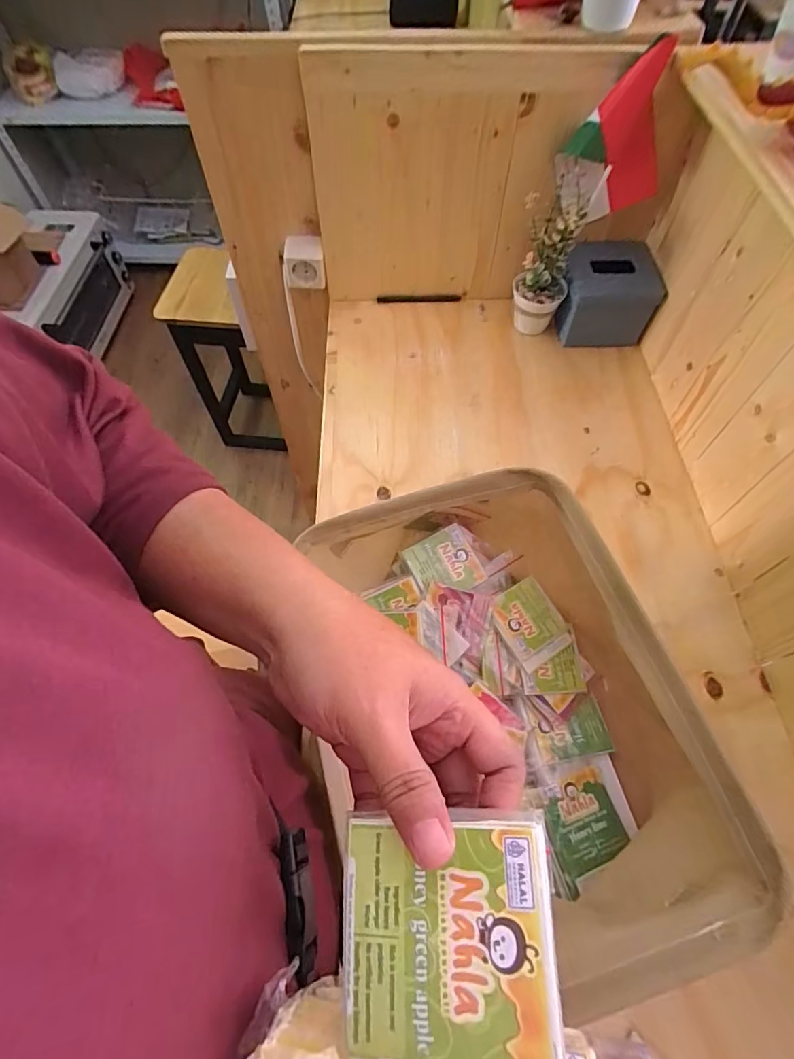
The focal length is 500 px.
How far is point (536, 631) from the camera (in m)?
0.494
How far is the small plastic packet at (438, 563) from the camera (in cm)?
50.4
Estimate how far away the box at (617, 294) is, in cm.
74.5
